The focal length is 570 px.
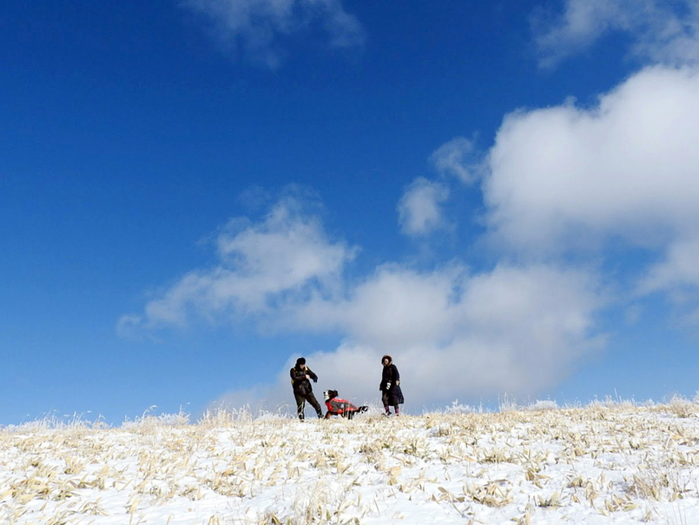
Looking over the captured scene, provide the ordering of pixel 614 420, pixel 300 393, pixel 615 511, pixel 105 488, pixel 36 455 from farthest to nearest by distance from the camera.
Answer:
pixel 300 393 > pixel 614 420 > pixel 36 455 > pixel 105 488 > pixel 615 511

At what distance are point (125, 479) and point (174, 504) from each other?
61.6 inches

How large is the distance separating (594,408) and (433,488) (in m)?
10.5

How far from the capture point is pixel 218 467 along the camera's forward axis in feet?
31.0

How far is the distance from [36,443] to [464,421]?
31.3 ft

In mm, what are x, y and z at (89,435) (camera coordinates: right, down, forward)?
(-6154, 4091, 13401)

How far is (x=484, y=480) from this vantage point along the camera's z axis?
824cm

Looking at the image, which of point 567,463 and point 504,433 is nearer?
point 567,463

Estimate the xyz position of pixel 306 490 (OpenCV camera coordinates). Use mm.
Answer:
(-584, 3131, 7794)

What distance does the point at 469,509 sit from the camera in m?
7.16

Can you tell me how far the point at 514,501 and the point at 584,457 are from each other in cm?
251

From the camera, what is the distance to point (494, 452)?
9.47m

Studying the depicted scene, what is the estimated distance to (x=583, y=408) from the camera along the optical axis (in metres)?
16.7

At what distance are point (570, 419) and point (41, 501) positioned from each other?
1122 cm

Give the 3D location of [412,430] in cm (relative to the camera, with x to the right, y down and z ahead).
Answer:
(144, 383, 1295)

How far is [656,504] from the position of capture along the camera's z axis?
685cm

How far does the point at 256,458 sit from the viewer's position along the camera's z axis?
10025mm

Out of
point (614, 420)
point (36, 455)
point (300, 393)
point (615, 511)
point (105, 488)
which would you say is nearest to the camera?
point (615, 511)

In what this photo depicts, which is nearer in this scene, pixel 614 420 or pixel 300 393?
pixel 614 420

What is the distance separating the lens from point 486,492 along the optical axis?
753cm

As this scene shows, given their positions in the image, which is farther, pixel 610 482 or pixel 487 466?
pixel 487 466

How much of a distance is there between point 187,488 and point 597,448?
6.75 metres

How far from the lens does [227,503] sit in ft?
24.9
